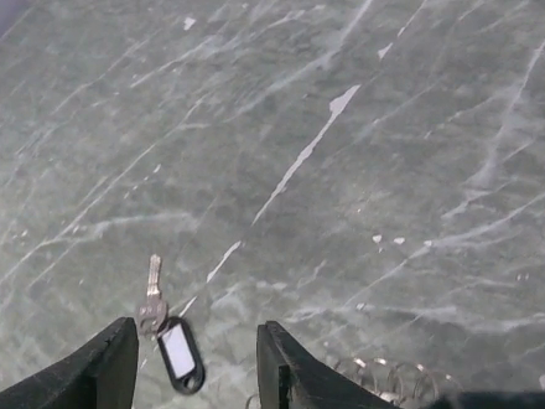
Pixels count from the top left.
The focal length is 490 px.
Query: Figure out the length of the black-tagged key seen at (183, 362). Measure in cm. Leave out the unit.
Result: 4.9
